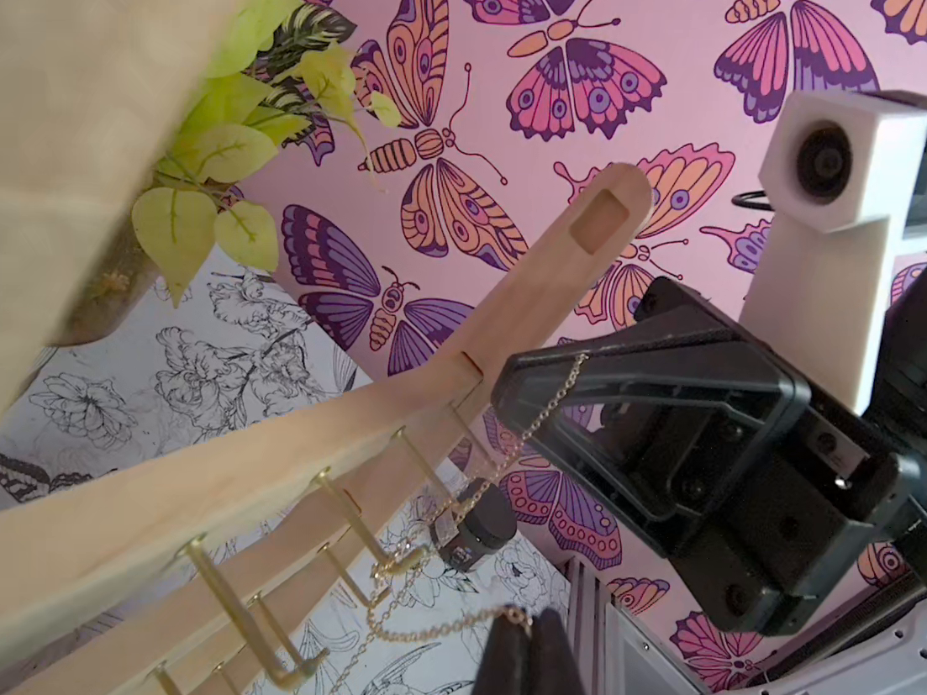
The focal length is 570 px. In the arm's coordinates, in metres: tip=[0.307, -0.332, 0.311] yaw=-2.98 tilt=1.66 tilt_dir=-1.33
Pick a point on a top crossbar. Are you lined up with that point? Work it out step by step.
Top crossbar: pixel (186, 490)
Spot straight below the gripper: below the image
Error right in the image ≈ -0.059 m
Error up in the image ≈ 0.020 m
Image right, in the arm's axes = (cos(yaw), sin(yaw)) = (cos(-2.98), sin(-2.98)) = (-0.987, -0.161)
Image up, in the arm's axes = (-sin(yaw), cos(yaw)) = (0.161, -0.987)
Move = error right × image right + error up × image up = -0.059 × (-0.987, -0.161) + 0.020 × (0.161, -0.987) = (0.061, -0.010) m
Target = tip + move = (0.307, -0.332) + (0.061, -0.010) = (0.368, -0.342) m
Length of the move = √(0.061² + (-0.010)²) = 0.062 m
Lined up (within 0.02 m)? 0.062 ≥ 0.02, so no
